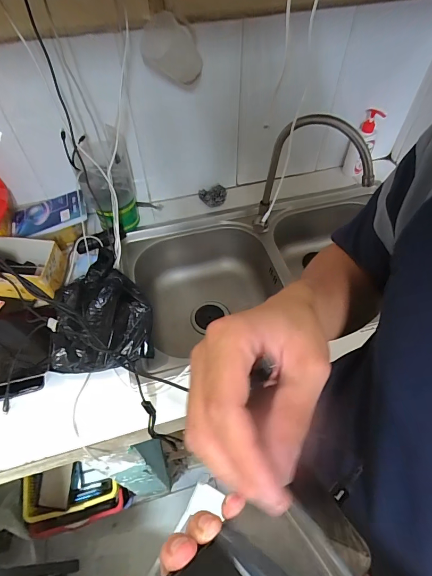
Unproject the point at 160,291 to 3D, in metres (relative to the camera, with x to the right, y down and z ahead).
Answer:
(-0.154, 0.011, 0.937)

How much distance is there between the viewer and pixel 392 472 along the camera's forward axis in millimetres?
257

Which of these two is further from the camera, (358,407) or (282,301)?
(358,407)

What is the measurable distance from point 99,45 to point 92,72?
5.4 centimetres

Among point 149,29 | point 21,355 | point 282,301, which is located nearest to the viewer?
point 282,301

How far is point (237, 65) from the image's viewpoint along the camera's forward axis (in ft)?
2.477

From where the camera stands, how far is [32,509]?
2.818 feet

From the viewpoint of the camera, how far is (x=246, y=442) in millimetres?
156

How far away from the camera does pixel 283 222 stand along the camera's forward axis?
35.70 inches

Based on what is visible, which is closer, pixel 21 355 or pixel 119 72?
pixel 119 72

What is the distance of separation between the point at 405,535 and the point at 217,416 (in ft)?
0.670

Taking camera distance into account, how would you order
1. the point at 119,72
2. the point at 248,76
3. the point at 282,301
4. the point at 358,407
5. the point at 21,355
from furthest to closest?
the point at 21,355 → the point at 248,76 → the point at 119,72 → the point at 358,407 → the point at 282,301

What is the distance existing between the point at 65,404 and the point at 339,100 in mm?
893

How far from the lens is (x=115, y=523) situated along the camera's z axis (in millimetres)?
1151

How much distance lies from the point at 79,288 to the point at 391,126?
888mm

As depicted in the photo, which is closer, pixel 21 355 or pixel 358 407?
pixel 358 407

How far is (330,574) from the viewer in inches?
7.74

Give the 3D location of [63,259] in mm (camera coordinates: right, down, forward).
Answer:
(-336, -63, 745)

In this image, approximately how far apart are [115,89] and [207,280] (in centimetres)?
50.6

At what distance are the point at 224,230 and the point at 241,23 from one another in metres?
0.432

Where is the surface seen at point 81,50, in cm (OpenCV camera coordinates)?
(-22.6, -39.8, 56.9)

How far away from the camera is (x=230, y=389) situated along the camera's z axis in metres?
0.167

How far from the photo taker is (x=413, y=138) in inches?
36.71
